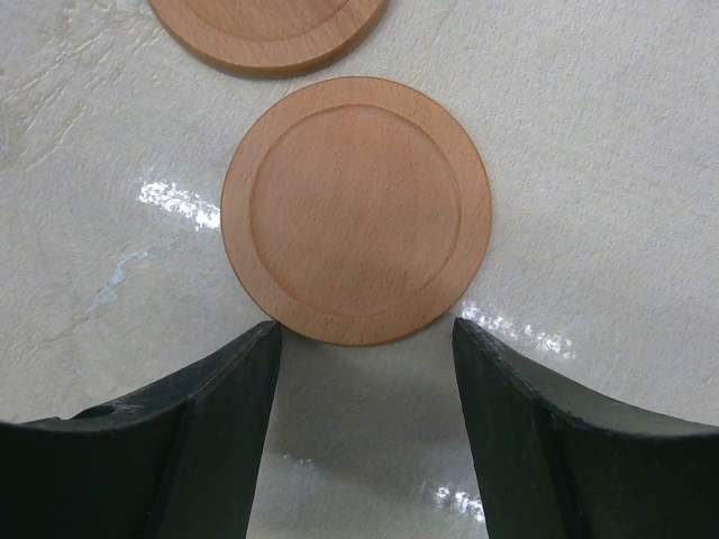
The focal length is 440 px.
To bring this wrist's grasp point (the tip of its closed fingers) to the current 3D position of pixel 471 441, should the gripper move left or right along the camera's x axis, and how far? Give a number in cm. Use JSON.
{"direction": "right", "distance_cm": 3.0}

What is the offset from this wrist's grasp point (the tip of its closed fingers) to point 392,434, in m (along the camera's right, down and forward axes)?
(0.010, 0.037, 0.003)

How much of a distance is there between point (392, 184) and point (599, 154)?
0.07 meters

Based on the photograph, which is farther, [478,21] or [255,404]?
[478,21]

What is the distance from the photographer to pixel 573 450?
0.202ft

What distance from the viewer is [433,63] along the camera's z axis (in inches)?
6.03

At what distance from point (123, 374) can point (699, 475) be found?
16.2 cm

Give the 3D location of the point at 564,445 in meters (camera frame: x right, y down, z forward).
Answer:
(0.029, 0.025, 0.064)

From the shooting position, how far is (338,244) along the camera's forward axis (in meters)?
0.15

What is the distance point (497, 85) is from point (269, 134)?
0.08 meters

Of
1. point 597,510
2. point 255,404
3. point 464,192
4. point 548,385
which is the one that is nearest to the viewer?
point 597,510

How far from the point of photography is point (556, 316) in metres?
0.15

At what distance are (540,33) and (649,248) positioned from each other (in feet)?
0.28

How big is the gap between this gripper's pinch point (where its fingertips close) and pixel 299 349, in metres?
0.02

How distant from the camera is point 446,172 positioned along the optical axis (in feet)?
0.48

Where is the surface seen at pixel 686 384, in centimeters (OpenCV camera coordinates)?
(11.1, 3.8, 15.3)

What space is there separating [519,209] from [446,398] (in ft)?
0.23

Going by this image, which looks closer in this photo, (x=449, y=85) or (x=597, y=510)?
(x=597, y=510)

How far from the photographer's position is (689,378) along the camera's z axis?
0.501 ft

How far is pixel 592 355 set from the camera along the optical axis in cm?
15.3

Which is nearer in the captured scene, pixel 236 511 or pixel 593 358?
pixel 236 511

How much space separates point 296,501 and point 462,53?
0.17 metres

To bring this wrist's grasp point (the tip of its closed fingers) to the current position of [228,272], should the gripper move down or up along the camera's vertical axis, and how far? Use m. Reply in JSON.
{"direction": "up", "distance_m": 0.019}

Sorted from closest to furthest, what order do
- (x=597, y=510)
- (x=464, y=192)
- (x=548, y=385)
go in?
1. (x=597, y=510)
2. (x=548, y=385)
3. (x=464, y=192)

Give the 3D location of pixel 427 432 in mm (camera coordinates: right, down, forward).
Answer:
(20, 54, 153)

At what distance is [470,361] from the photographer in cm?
12.3

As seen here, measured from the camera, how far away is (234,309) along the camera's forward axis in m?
0.15
